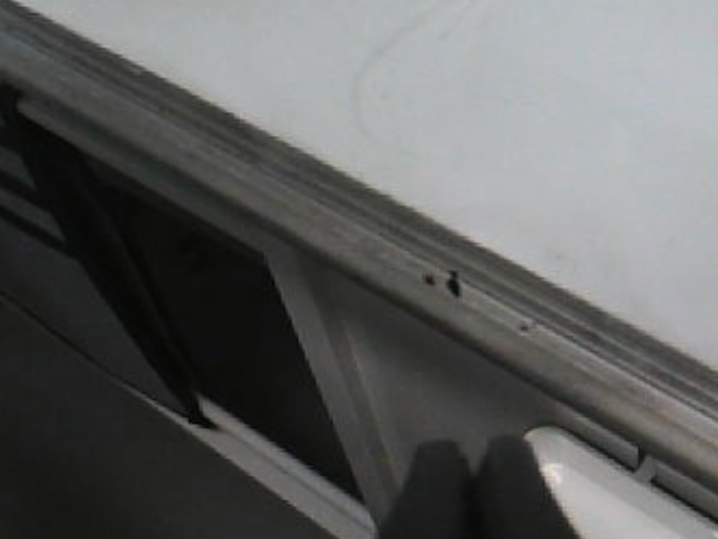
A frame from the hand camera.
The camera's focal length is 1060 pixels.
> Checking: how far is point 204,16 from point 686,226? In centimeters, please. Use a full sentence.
Between point 204,16 and point 686,226, the distance is 12.6 centimeters.
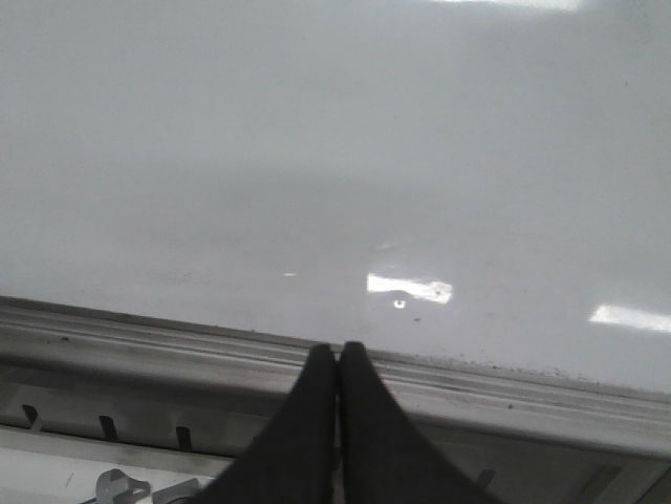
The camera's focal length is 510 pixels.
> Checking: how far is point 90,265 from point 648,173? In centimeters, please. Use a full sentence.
Between point 90,265 and point 648,173, the distance is 18.8 centimeters.
